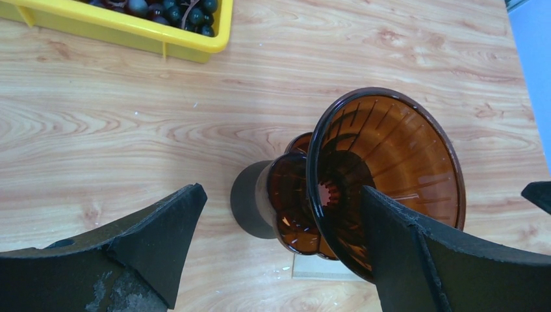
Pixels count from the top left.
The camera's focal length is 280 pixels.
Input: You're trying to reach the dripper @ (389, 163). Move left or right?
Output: right
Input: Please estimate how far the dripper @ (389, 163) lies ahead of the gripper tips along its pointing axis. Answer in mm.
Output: approx. 38 mm
